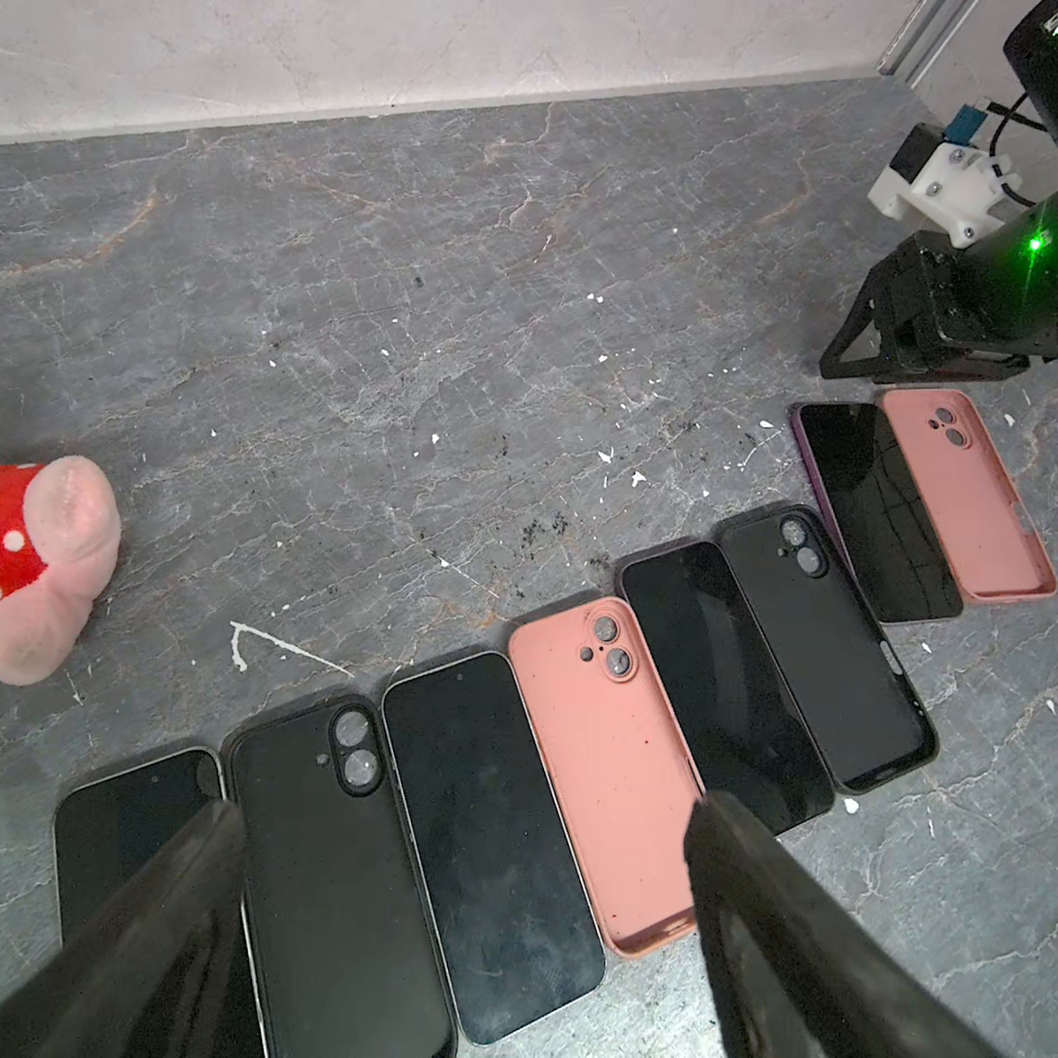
Query: To move the purple phone at (x=873, y=509) away from the middle of the image, do I slide it left or right?
Result: right
Query: Which way do you tap the pink-cased phone at (x=991, y=541), left or right in this view, to open the gap between it and the dark glossy phone at (x=509, y=901)?
Result: right
Query: Swinging the camera to the right, is the pink-cased phone at (x=991, y=541) lost from view later or earlier than the middle of the current shot?
Result: later
Query: If this image were mirrored left-to-right, would the purple phone at (x=873, y=509) then be to the right or left of the dark glossy phone at (x=509, y=901)?
Result: left
Query: With a depth crop keeping only points farther than some threshold, which of the pink-cased phone at (x=991, y=541) or the dark glossy phone at (x=509, y=901) could be kept while the other is removed?
Result: the pink-cased phone
Query: Suppose a cable pulls the dark glossy phone at (x=509, y=901) and the pink-cased phone at (x=991, y=541) toward the lens at the same speed. Does the pink-cased phone at (x=991, y=541) arrive first?
Result: no
